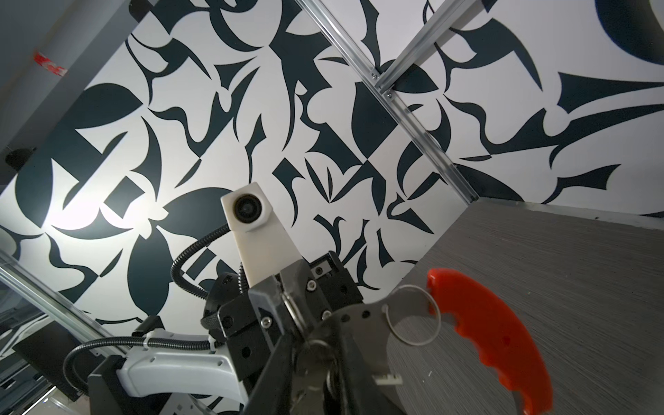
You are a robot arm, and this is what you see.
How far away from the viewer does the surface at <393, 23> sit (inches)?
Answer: 18.3 inches
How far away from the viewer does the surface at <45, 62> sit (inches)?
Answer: 62.3 inches
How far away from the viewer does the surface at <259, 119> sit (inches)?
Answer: 25.1 inches
